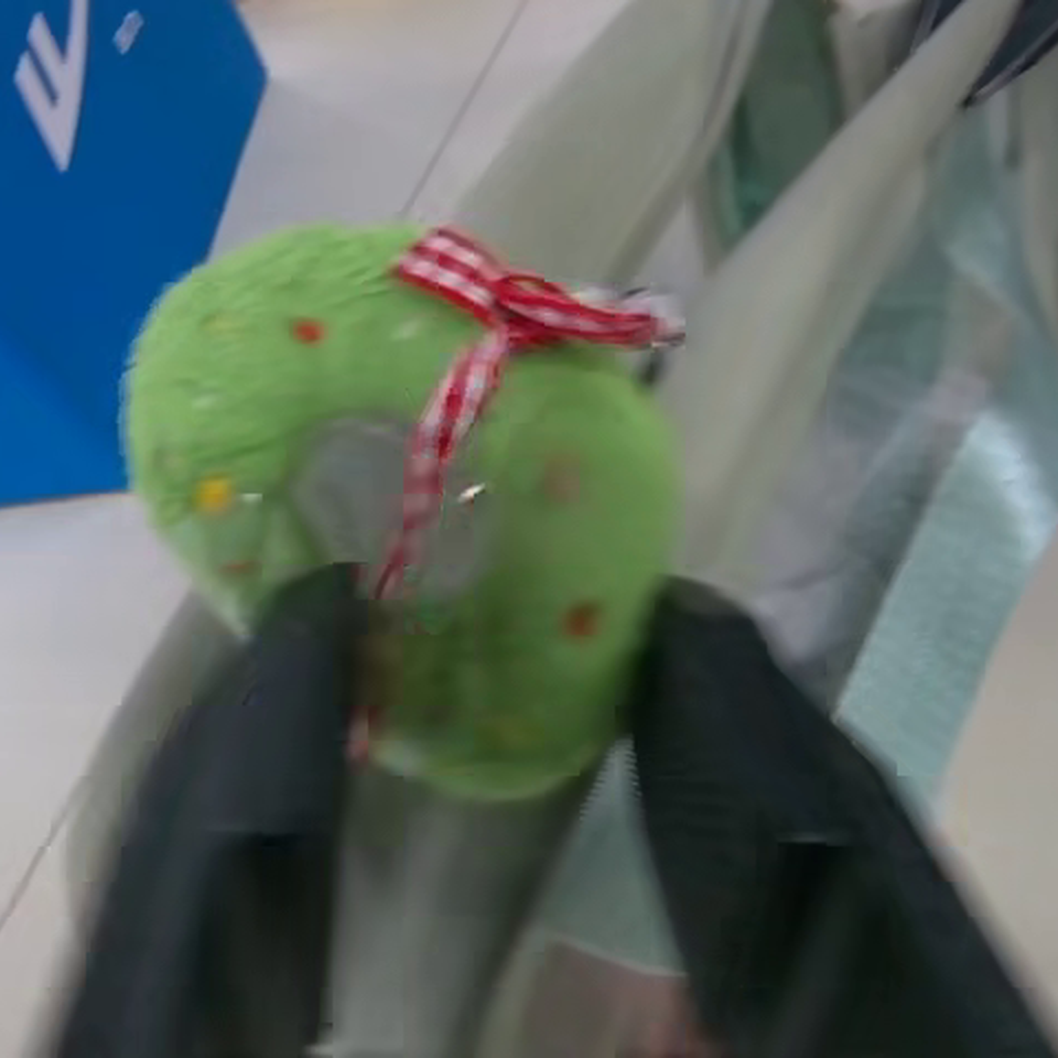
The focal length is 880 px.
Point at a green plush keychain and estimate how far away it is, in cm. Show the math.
Position in the image: (386, 402)
Edge pixels: (129, 407), (660, 580)
Apparent size = √((660 - 129)² + (580 - 407)²) = 558 px
Actual size ≈ 6.2 cm
Distance from the camera = focal length × actual size / apparent size = 880 × 6.2 / 558 = 9.8 cm
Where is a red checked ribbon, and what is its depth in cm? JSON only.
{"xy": [527, 314], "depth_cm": 8.5}
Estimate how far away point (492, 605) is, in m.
0.089
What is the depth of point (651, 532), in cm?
8.7
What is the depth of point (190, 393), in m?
0.096
